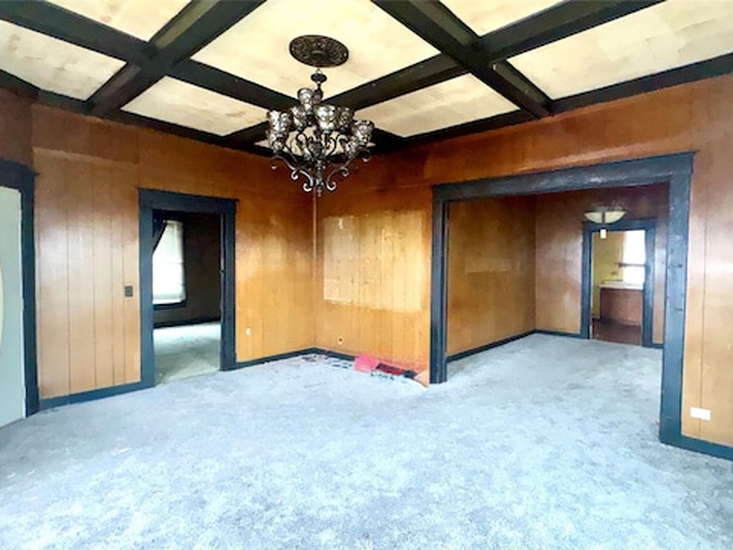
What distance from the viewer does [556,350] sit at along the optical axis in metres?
6.27

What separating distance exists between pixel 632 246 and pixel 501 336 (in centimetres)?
531

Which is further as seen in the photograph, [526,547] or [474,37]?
[474,37]

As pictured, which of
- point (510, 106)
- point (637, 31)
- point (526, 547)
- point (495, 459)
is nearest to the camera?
point (526, 547)

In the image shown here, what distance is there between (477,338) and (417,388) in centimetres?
205

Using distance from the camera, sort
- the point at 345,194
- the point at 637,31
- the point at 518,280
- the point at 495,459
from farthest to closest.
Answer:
1. the point at 518,280
2. the point at 345,194
3. the point at 495,459
4. the point at 637,31

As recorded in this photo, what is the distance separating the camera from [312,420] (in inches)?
144

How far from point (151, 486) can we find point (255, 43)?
2.82 meters

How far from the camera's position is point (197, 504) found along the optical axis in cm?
243

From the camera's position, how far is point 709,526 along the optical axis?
2.08 m

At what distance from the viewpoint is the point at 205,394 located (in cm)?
439

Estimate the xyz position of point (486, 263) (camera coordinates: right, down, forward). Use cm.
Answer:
(187, -18, 633)

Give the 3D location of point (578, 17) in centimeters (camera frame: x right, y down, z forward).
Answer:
(116, -141, 220)

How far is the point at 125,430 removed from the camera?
3.51 m

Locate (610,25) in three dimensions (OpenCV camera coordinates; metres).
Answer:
(1.41, -1.44, 2.32)

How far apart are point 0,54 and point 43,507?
3.00 metres

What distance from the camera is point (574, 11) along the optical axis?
85.4 inches

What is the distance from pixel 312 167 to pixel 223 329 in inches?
112

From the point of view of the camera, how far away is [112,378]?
14.5 feet

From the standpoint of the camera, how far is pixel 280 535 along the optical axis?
2.14m

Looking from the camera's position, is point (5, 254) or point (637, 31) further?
point (5, 254)

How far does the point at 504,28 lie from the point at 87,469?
3.82m
